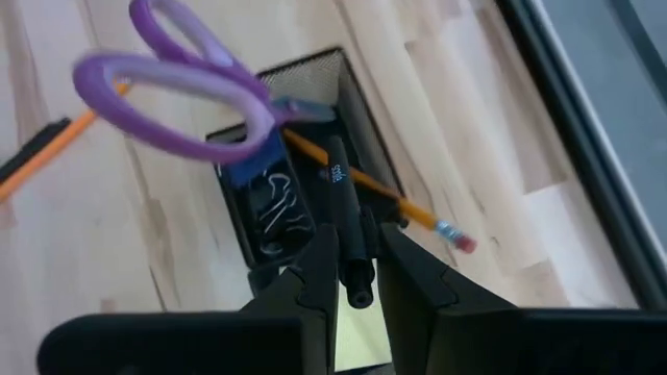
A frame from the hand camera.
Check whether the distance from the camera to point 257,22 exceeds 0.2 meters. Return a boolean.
true
